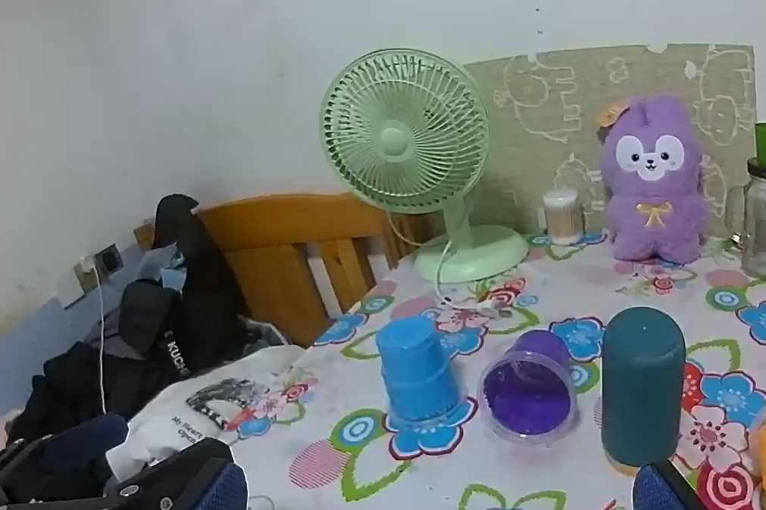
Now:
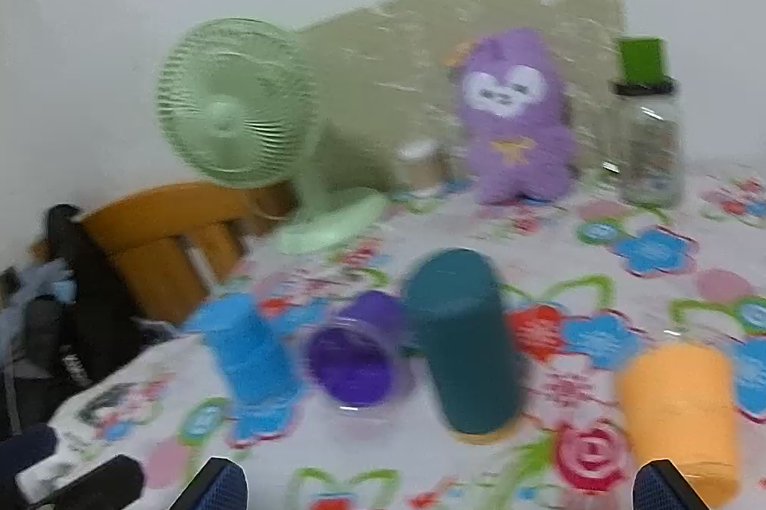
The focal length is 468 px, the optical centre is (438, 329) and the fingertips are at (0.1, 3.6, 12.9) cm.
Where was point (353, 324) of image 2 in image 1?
[541, 360]
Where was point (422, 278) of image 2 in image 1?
[620, 329]
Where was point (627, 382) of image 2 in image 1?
[764, 435]
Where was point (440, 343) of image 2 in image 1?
[637, 388]
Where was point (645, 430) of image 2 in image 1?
out of view
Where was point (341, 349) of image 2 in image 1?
[508, 380]
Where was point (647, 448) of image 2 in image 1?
out of view
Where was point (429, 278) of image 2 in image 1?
[630, 330]
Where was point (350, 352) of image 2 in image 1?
[517, 384]
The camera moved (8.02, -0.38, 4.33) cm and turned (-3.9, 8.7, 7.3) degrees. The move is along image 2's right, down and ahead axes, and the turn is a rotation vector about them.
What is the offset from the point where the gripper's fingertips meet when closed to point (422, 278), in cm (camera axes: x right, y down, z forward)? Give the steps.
Match in image 1: (620, 329)
Lens distortion: too large to triangulate
Depth by eye ≈ 25.2 cm
Right of the camera = (x − centre x) × depth / focal length = (422 − 438) × 25.2 / 468 = -0.9 cm
Down from the camera = (y − centre y) × depth / focal length = (278 − 329) × 25.2 / 468 = -2.7 cm
Offset = (right, down, depth) − fingertips = (-0.9, -2.7, 25.2) − (0.1, 3.6, 12.9) = (-1.0, -6.3, 12.3) cm
Between the fingers? no
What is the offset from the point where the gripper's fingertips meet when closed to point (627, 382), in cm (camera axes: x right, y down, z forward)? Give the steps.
Match in image 1: (764, 435)
Lens distortion: too large to triangulate
Depth by eye ≈ 23.1 cm
Right of the camera ≈ 9.9 cm
Down from the camera ≈ 2.8 cm
Offset = (right, down, depth) − fingertips = (9.9, 2.8, 23.1) − (0.1, 3.6, 12.9) = (9.8, -0.8, 10.2) cm
Between the fingers? no
